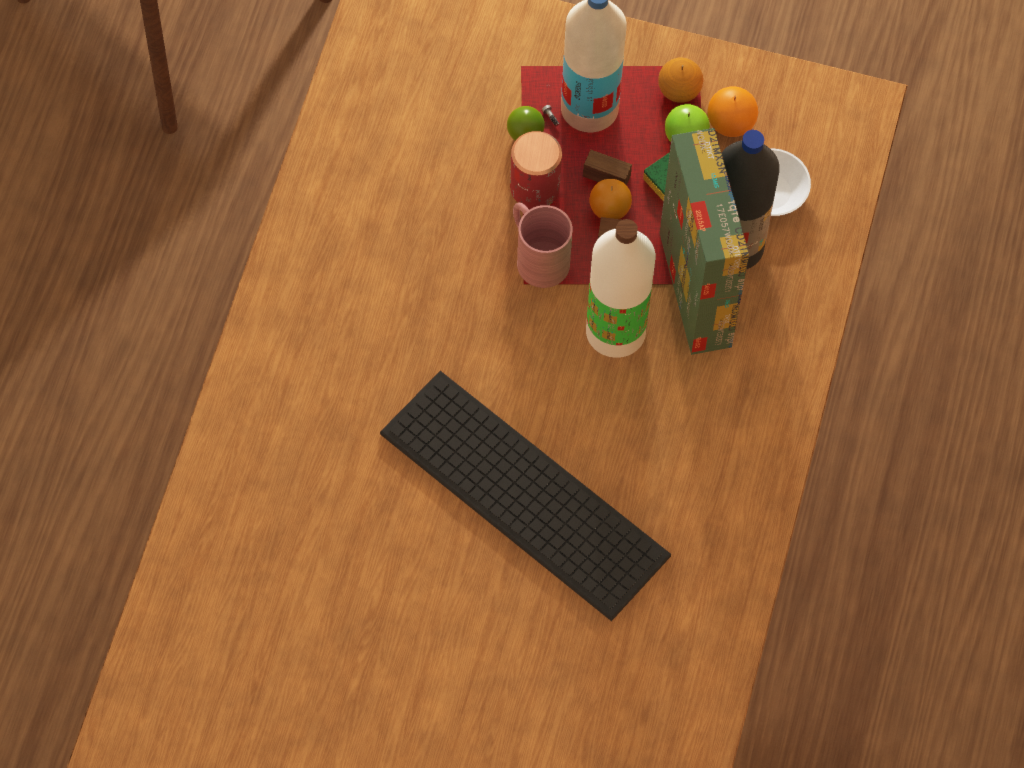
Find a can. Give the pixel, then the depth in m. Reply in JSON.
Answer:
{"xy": [535, 169], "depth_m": 4.413}

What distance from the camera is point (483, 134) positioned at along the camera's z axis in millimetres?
4566

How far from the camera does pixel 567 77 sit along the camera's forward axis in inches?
175.88

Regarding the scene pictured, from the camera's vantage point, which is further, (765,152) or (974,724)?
(974,724)

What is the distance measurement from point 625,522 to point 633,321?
0.940 ft

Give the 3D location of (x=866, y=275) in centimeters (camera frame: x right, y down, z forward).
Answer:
(60.6, -18.6, 518.5)

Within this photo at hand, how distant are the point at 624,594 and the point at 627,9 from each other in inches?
59.84

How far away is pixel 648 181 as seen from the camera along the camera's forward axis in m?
4.521

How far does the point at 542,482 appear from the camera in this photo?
169.39 inches

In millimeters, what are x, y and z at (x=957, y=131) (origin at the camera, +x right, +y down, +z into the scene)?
(780, -442, 5311)

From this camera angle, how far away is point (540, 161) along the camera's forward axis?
173.97 inches

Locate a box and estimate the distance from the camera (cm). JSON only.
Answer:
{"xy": [703, 241], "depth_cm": 416.3}

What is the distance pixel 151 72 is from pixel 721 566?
1.627m

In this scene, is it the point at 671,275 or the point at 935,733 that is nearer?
the point at 671,275

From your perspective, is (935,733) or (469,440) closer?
(469,440)

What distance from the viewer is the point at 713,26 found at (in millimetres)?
5396

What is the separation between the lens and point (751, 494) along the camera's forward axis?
431.9 centimetres

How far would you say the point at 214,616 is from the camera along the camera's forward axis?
4225mm

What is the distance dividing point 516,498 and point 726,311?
399 mm
